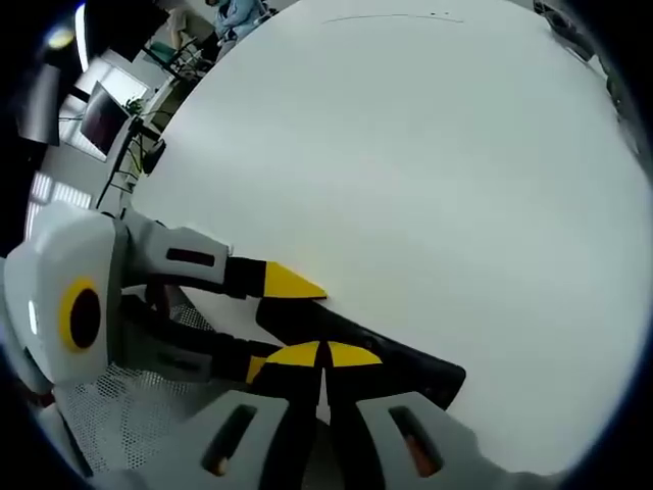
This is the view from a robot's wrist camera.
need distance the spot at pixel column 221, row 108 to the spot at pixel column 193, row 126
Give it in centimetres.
Approximately 10.0 cm.

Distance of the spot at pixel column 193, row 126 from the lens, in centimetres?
Estimated at 34.5 cm.

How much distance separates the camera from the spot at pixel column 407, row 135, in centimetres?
15.4 cm from the camera.

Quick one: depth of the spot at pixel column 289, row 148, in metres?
Estimated at 0.201 m.

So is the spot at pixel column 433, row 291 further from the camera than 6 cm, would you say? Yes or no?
Yes

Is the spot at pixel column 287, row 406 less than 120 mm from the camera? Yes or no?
Yes

